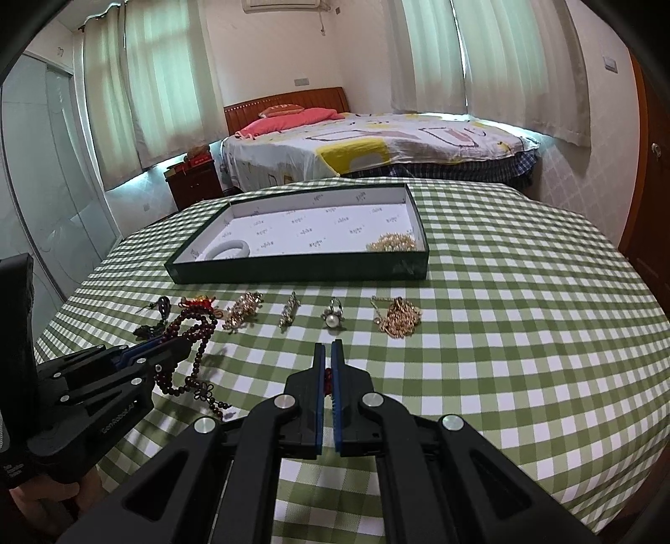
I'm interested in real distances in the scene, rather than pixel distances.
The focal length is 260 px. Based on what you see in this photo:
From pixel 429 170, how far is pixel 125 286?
2.939ft

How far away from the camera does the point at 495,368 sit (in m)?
0.159

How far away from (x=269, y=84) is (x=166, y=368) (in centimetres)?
290.6

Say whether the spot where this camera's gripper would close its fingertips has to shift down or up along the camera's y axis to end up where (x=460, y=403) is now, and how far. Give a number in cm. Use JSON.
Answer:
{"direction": "down", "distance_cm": 4.3}

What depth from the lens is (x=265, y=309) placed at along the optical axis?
0.254 m

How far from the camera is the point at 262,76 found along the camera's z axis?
75.53 inches

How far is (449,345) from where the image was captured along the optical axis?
18.6 centimetres

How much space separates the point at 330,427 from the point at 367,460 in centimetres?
3.4

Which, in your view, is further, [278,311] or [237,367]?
[278,311]

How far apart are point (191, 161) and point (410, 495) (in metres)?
2.440

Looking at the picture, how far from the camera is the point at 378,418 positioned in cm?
7.0

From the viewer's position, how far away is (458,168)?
2.623ft

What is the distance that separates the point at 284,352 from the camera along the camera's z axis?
0.683 ft

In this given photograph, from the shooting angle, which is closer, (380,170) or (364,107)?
(380,170)

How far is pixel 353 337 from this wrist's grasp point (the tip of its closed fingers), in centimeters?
8.4

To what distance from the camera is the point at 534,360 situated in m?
0.153

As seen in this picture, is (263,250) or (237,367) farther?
(263,250)

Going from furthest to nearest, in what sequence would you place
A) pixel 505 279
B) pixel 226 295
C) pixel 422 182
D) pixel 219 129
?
pixel 219 129 → pixel 422 182 → pixel 226 295 → pixel 505 279

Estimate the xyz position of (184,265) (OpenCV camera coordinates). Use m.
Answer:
(-0.181, -0.028, 0.291)

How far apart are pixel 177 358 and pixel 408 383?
17.1 cm

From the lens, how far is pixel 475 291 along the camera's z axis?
226mm

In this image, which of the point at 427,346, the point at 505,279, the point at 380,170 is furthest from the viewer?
the point at 380,170

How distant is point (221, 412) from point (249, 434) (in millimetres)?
131

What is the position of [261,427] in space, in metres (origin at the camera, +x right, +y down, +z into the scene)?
(-0.019, 0.040, 0.064)

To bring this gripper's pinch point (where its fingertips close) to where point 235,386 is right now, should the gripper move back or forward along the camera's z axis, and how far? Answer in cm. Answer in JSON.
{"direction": "forward", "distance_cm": 5.8}

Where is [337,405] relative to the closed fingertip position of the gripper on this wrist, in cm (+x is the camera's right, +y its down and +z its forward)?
(0.2, 0.3, -4.9)

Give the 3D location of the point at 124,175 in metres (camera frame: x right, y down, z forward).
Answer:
(-1.883, -1.051, 1.664)
